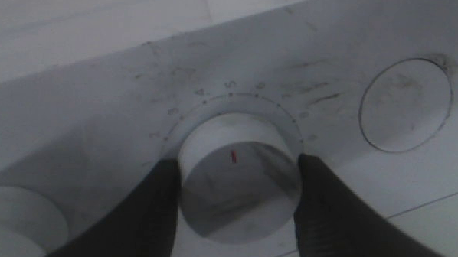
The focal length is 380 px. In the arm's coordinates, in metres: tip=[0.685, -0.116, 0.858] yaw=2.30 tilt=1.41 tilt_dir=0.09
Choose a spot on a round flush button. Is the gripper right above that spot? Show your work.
Round flush button: at (407, 105)
Going straight down, the gripper lands at: (234, 185)
Offset right in the picture: about -0.011 m, ignoring height (the point only appears right of the landing spot because of the viewpoint)
Offset up in the picture: about -0.006 m, ignoring height (the point only appears above the landing spot because of the viewpoint)
Picture right, in the arm's axes = (cos(yaw), sin(yaw)) = (cos(2.30), sin(2.30)) = (-0.666, 0.746)
Picture up, in the arm's axes = (-sin(yaw), cos(yaw)) = (-0.746, -0.666)
Move = offset right * picture right + offset up * picture up = -0.011 * (-0.666, 0.746) + (-0.006) * (-0.746, -0.666) = (0.012, -0.004) m
Target = tip + move = (0.685, -0.116) + (0.012, -0.004) = (0.697, -0.120) m
Length of the move = sqrt(0.012^2 + (-0.004)^2) = 0.013 m
Lined up (within 0.02 m)? 0.013 < 0.02, so yes
